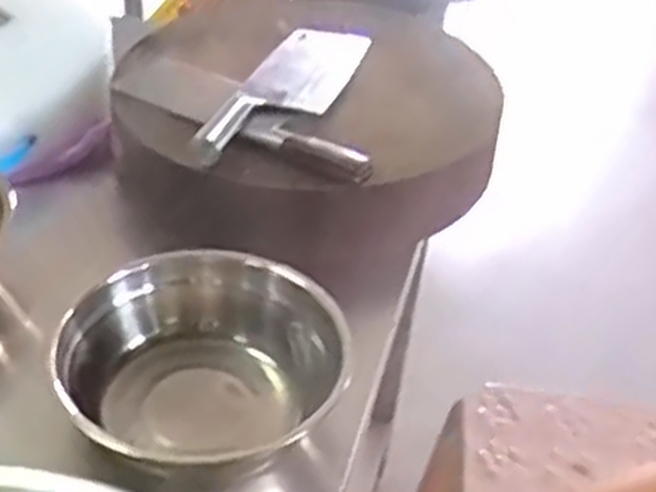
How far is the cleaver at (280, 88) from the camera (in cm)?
97.8
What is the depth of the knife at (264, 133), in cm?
96.4
